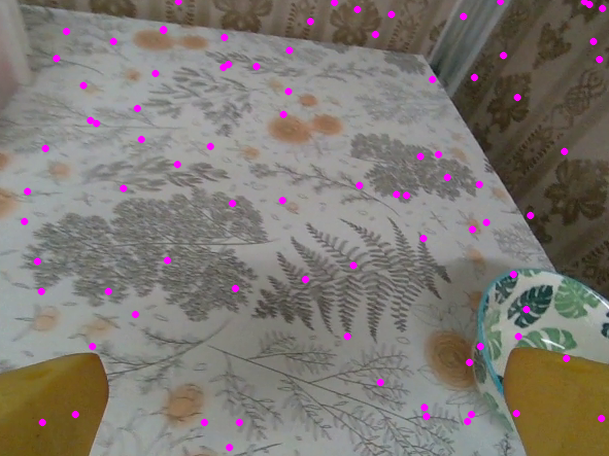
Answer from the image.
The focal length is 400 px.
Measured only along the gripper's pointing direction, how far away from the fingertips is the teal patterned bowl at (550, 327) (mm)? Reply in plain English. The approach-axis offset between the TCP and the teal patterned bowl at (550, 327) is 146 mm.
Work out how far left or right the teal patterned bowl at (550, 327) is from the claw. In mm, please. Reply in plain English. The left/right gap between the gripper fingers and the teal patterned bowl at (550, 327) measures 172 mm to the right.
